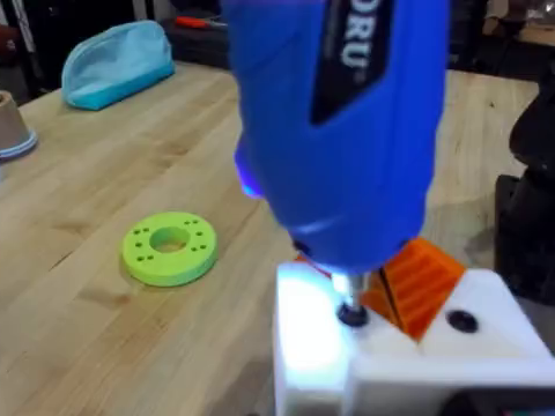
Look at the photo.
Going by depth from the camera, is the surface at (463, 376) the nearer one relative to the surface at (38, 90)? -> yes
Going by depth from the camera, is the surface at (71, 215) the nearer one relative to the surface at (50, 98)? -> yes
Going by depth from the camera, is the surface at (45, 114) the nearer one relative to the surface at (532, 24)? -> yes
How much is the distance from the surface at (532, 24) to the surface at (38, 90)? A rough figure will do. -> 263 cm
Please report the distance between the lens and the surface at (163, 39). A rough figure will do. -> 74 cm
Now find how far the surface at (45, 114) is from the surface at (163, 39). A rough figure will do. -> 25 cm
